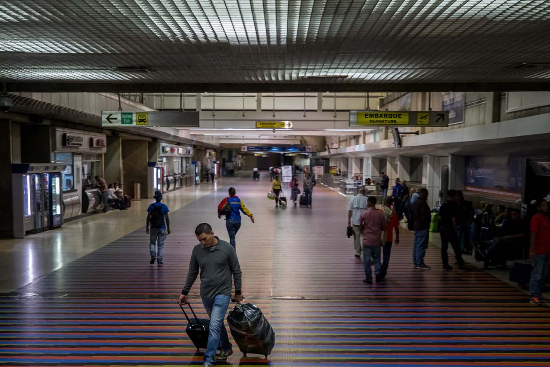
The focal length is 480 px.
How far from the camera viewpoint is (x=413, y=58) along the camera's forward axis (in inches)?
266

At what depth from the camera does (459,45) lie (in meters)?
6.09

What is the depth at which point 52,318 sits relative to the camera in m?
6.50

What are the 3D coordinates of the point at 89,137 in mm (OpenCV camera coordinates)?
(-6925, -1718, 18067)

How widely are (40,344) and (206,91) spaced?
207 inches

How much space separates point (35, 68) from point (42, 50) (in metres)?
1.34

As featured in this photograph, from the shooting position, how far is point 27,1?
14.9 ft

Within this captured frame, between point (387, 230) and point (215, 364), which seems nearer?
point (215, 364)

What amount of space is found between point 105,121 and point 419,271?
29.2 feet

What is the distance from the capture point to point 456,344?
18.5ft

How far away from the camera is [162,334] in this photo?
19.5 ft

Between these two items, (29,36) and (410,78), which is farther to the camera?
(410,78)

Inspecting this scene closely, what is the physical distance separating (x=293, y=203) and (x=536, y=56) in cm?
1768

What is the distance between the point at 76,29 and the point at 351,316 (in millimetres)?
5012

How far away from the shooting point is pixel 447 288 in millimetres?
8095

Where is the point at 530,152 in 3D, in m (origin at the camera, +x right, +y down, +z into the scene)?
(6.12, -0.74, 11.58)

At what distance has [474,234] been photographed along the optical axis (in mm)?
10448

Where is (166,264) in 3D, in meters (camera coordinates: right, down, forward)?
(-2.20, 1.65, 9.84)

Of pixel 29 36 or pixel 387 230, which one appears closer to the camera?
pixel 29 36

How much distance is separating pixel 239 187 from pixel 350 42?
31.5 m

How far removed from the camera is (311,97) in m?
21.8

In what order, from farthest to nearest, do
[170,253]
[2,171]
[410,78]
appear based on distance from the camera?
[2,171] > [170,253] > [410,78]

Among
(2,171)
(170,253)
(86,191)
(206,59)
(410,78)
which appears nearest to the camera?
(206,59)
